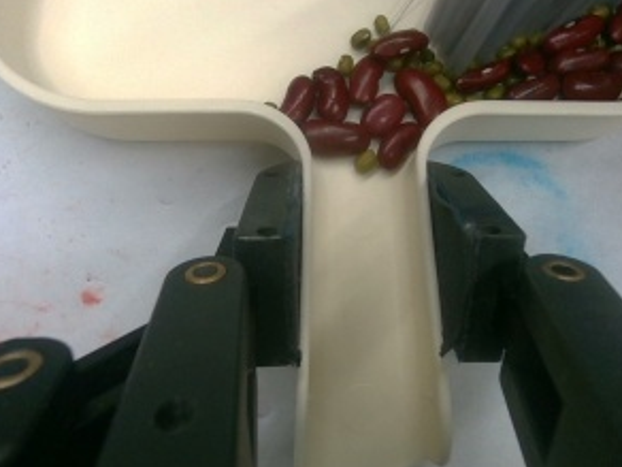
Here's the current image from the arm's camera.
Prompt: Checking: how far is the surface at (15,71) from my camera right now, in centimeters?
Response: 9.8

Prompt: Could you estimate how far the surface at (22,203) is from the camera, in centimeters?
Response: 11.5

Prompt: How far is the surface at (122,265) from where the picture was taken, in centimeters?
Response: 11.1

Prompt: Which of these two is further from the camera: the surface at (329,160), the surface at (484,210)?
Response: surface at (329,160)

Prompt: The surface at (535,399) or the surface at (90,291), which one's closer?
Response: surface at (535,399)

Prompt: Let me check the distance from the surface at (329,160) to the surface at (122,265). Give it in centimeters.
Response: 5.4

